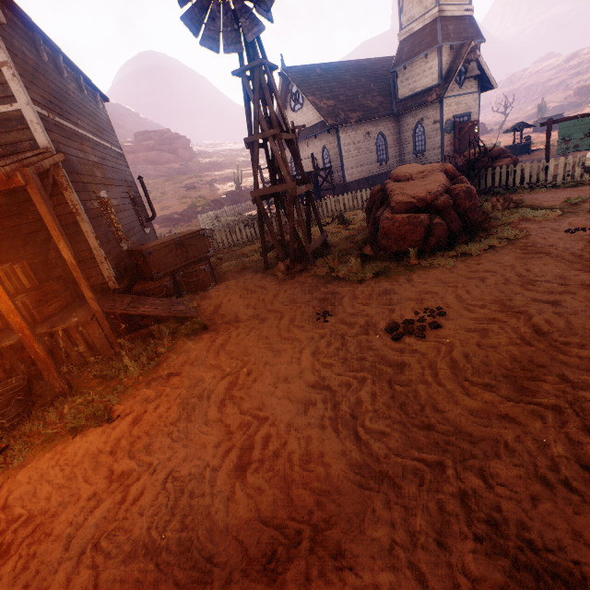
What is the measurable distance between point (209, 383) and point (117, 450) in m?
1.39

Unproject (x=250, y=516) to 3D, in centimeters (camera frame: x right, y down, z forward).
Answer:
(-40, 199, 264)

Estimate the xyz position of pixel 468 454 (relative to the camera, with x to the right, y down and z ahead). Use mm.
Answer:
(1615, 1478, 2742)

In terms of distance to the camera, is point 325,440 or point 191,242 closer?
point 325,440

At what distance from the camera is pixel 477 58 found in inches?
772

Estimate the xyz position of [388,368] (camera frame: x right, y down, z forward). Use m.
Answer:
(1.28, 1.00, 4.04)

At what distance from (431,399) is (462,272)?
383 centimetres

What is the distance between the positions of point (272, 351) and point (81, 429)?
2.98 m

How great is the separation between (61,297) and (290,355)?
5.59 m

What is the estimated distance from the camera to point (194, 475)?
10.4 feet

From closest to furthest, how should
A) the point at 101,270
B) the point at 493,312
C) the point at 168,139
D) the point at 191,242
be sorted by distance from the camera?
the point at 493,312, the point at 101,270, the point at 191,242, the point at 168,139

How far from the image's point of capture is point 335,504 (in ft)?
8.54

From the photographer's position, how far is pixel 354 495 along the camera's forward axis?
263 centimetres

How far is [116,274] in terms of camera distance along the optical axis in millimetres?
7633

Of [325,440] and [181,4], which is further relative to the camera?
[181,4]

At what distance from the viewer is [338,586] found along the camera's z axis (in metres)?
2.08

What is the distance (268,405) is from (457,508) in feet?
7.49

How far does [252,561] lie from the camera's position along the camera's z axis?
7.70 ft

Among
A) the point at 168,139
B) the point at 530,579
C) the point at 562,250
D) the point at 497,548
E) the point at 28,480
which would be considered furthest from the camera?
the point at 168,139

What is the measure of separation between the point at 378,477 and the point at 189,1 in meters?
10.5

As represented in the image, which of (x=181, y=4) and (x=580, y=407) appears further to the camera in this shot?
(x=181, y=4)

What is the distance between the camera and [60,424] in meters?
4.40

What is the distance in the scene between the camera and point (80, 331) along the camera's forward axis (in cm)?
601
